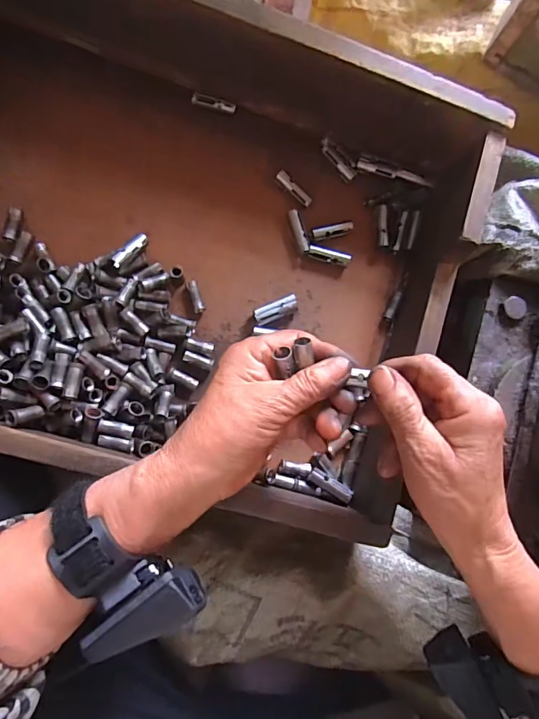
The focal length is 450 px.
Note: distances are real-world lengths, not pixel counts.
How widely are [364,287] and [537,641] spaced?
27.1 cm

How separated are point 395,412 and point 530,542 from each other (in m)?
0.178

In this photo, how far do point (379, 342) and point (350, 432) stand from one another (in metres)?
0.083

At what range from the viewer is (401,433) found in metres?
0.260

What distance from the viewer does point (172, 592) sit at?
25.5cm

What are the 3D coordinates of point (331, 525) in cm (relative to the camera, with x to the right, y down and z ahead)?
(4.4, 11.9, 32.3)

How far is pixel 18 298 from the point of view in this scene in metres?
0.330

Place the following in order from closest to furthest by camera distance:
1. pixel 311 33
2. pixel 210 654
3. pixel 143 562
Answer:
1. pixel 143 562
2. pixel 311 33
3. pixel 210 654

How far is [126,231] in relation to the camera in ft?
1.216

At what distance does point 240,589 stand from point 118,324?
0.224 meters

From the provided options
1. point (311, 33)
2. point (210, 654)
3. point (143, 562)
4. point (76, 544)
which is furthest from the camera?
point (210, 654)

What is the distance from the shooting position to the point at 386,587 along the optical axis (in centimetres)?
35.0

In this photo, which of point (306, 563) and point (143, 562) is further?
point (306, 563)

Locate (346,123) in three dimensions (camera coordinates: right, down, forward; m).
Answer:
(0.067, -0.203, 0.389)

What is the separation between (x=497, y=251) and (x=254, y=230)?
0.202 m

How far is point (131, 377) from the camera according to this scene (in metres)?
0.338

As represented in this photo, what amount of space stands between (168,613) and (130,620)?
0.022m

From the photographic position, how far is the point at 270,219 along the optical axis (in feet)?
1.280

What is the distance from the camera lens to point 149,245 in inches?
14.51

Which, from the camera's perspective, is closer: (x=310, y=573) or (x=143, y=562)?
(x=143, y=562)

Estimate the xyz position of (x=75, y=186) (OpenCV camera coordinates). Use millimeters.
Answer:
(-159, -141, 368)

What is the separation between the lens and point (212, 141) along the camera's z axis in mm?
388

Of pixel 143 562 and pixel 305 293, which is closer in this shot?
pixel 143 562
